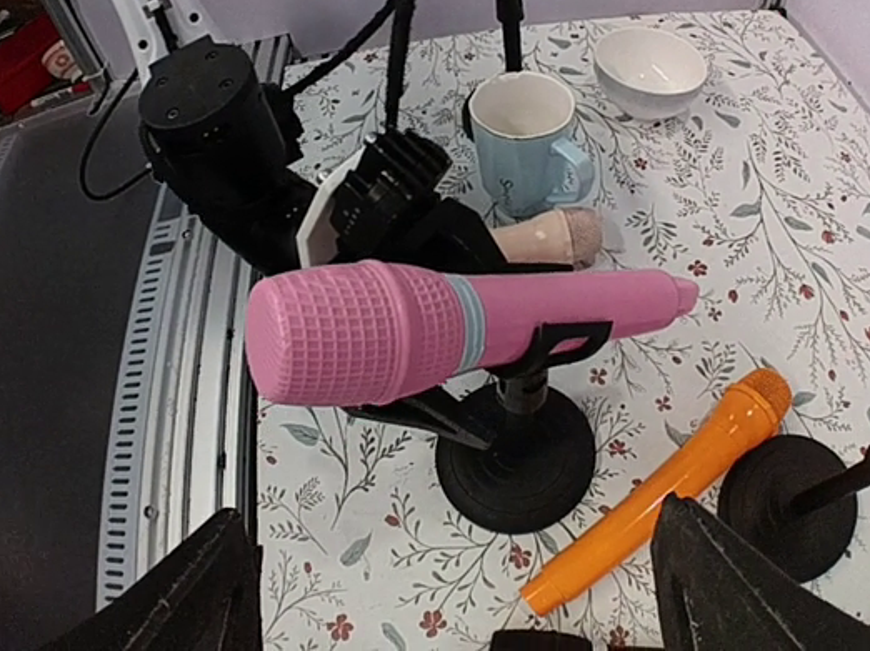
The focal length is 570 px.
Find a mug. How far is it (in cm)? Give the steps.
Position in the image: (524, 109)
Edges: (477, 155), (570, 130)
Apparent span = √((570 − 477)² + (155 − 130)²) = 96 px
True span ≈ 7.6 cm
Depth = focal length × true span / apparent span = 570 × 7.6 / 96 = 45.1 cm
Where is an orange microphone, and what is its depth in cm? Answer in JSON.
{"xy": [750, 410], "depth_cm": 33.7}
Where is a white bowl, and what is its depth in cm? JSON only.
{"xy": [650, 72], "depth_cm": 56.4}
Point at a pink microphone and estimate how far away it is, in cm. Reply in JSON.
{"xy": [362, 333], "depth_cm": 15.2}
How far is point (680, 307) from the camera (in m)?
0.279
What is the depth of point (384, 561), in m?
0.346
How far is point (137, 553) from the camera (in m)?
0.351
